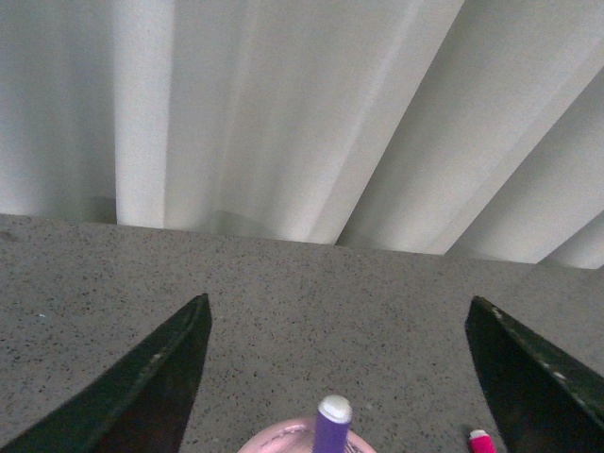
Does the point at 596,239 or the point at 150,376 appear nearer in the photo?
the point at 150,376

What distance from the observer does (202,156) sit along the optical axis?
13.49 inches

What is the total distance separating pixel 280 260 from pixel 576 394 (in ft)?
1.17

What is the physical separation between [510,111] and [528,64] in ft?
0.13

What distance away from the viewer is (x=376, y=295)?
42.2cm

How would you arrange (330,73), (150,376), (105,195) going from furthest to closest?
(105,195) > (330,73) > (150,376)

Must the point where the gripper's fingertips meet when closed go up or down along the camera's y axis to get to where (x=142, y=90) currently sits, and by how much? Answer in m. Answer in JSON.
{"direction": "up", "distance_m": 0.127}

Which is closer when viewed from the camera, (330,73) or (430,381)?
(330,73)

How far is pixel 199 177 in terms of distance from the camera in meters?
0.36

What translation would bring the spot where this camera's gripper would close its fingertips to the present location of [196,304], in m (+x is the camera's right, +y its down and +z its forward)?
(-0.035, -0.004, -0.010)

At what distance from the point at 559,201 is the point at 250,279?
1.360 feet

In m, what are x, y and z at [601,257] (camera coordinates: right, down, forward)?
(0.484, 0.041, 0.602)

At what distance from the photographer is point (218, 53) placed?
27.8 cm

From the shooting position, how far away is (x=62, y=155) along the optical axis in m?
0.34

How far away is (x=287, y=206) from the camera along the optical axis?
16.76 inches

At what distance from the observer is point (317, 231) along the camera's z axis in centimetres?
44.2

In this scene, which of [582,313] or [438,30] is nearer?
[438,30]

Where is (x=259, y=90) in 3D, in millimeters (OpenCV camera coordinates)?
(-39, -128, 340)

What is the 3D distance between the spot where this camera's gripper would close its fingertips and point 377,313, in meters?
0.32

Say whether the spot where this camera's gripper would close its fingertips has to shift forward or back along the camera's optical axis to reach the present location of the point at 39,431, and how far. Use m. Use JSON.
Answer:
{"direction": "back", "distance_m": 0.045}

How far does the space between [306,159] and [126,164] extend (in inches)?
6.61

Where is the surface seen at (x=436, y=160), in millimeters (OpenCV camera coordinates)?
(143, -76, 400)

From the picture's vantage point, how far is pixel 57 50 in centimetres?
28.1

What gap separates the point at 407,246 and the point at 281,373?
0.837 feet

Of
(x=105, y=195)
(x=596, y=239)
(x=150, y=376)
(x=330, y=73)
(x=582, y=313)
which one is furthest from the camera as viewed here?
(x=596, y=239)

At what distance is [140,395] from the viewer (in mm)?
64

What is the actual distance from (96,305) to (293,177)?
22.0 centimetres
